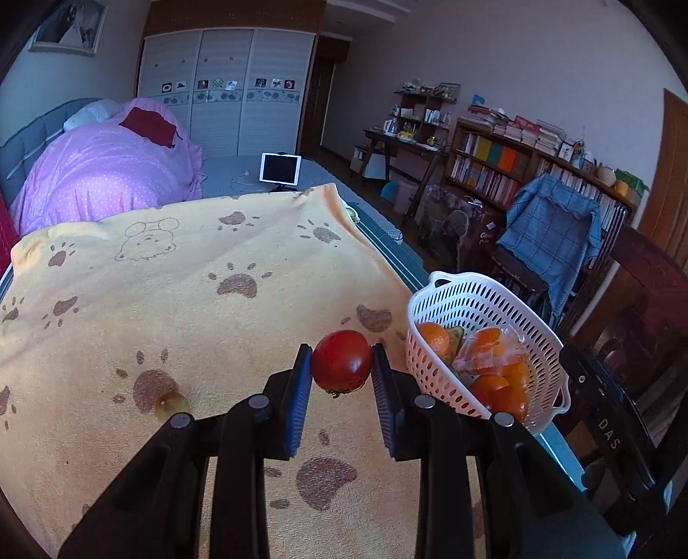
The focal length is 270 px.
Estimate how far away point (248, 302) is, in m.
0.265
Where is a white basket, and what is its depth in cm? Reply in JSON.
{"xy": [469, 297], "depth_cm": 28.2}
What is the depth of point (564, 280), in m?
1.089
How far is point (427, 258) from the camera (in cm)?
196.4
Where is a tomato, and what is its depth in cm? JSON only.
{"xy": [342, 360], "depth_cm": 11.0}
